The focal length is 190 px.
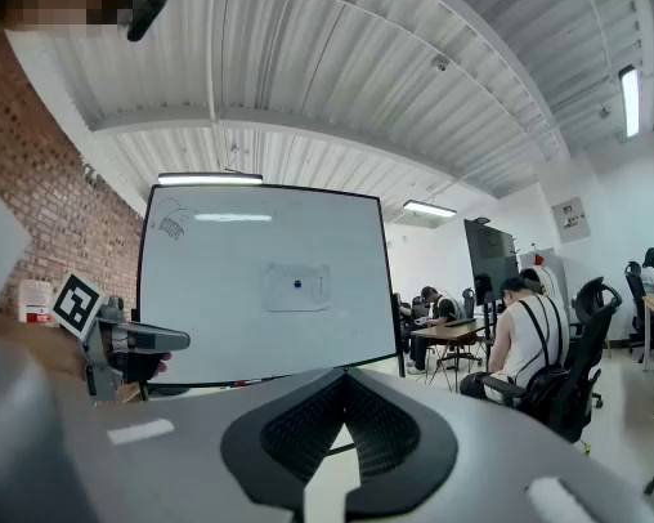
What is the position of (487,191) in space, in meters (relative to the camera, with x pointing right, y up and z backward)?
(2.625, 1.225, -2.545)

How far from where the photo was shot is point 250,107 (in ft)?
5.181

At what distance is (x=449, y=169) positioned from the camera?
229.0cm

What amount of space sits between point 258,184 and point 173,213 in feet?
1.398

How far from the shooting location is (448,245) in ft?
11.378

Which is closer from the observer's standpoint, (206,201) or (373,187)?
(206,201)

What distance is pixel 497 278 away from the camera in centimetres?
138.6

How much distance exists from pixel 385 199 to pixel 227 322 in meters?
3.241

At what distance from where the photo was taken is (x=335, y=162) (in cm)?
244.9

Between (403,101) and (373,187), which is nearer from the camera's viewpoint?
(403,101)

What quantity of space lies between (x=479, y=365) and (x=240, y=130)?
4.205m

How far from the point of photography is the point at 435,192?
2869 millimetres

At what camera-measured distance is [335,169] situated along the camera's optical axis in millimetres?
2573

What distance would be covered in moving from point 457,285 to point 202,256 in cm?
387.2

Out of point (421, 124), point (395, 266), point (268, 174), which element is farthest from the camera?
point (395, 266)

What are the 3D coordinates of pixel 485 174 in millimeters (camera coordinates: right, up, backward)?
(2424, 1408, -2339)

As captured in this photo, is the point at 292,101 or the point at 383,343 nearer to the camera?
the point at 383,343

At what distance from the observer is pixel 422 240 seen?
404.9 centimetres

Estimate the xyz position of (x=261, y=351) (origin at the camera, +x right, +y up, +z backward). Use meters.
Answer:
(-0.276, -0.367, -0.746)

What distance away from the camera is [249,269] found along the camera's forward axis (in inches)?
32.28

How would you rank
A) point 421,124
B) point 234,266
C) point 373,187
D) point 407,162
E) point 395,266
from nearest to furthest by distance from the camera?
point 234,266 → point 421,124 → point 407,162 → point 373,187 → point 395,266

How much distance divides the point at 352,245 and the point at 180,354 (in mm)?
922

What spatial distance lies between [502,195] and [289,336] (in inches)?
154.52
